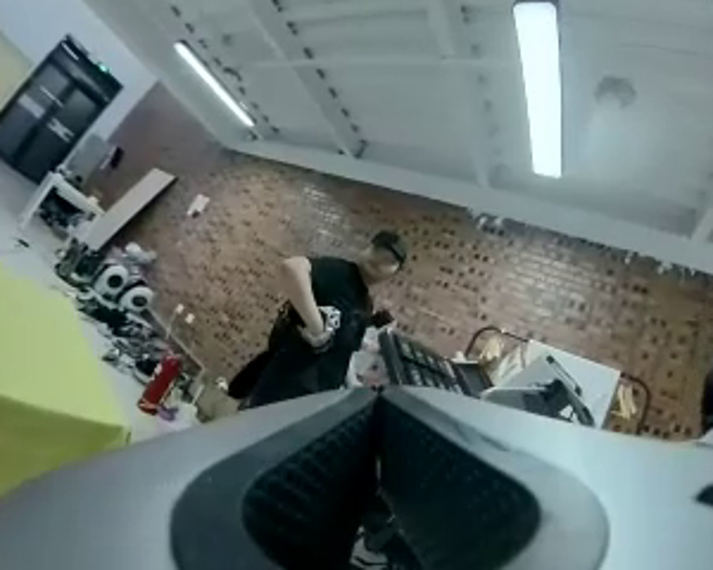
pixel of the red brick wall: (557, 288)
